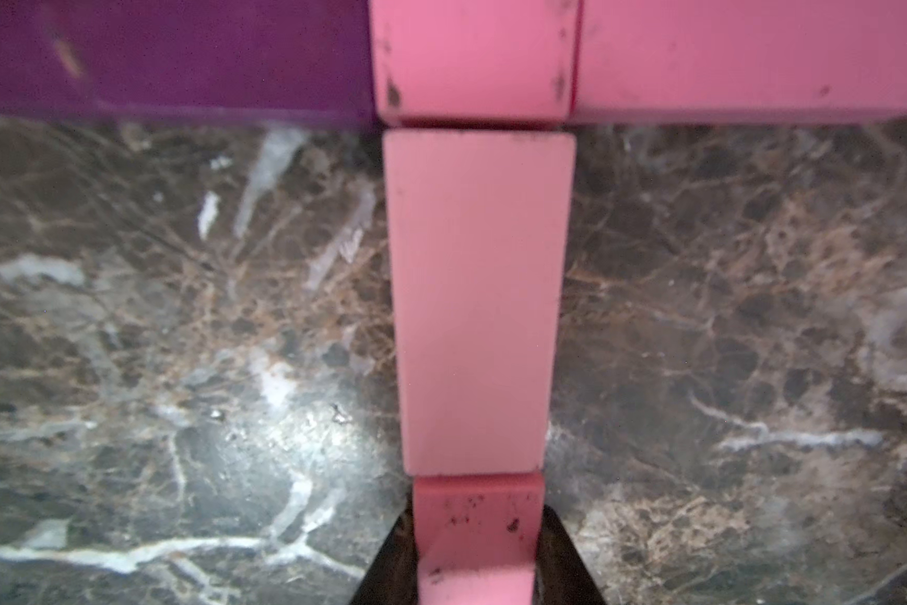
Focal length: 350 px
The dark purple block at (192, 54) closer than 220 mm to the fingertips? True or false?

true

